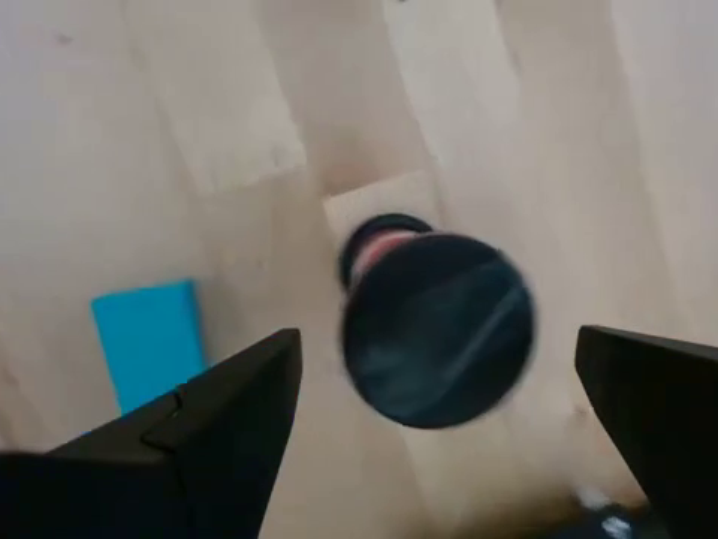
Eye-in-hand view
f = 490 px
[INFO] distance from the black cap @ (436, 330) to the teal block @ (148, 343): 13 cm
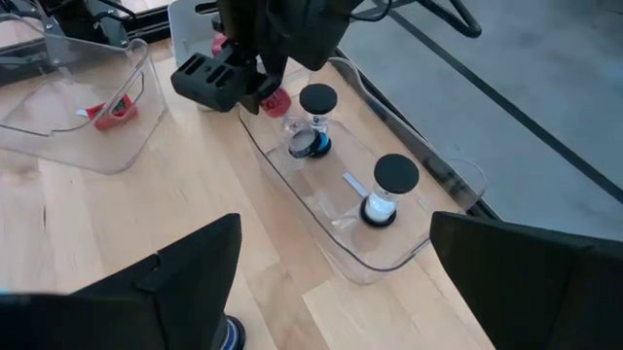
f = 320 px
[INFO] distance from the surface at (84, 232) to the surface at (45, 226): 5 cm
